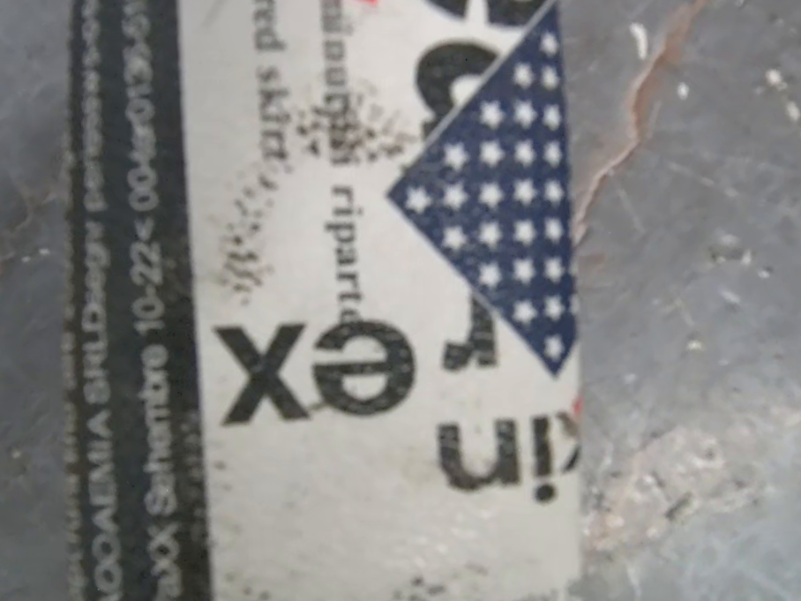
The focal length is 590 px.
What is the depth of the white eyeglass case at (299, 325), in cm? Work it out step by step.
Physical span ≈ 5.8 cm
Edge pixels: (68, 328), (575, 322)
Span in the image = √((575 - 68)² + (328 - 322)²) = 507 px
Depth = focal length × physical span / span in the image = 590 × 5.8 / 507 = 6.7 cm
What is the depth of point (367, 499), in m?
0.063
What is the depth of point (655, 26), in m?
0.096
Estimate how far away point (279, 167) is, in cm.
6.4
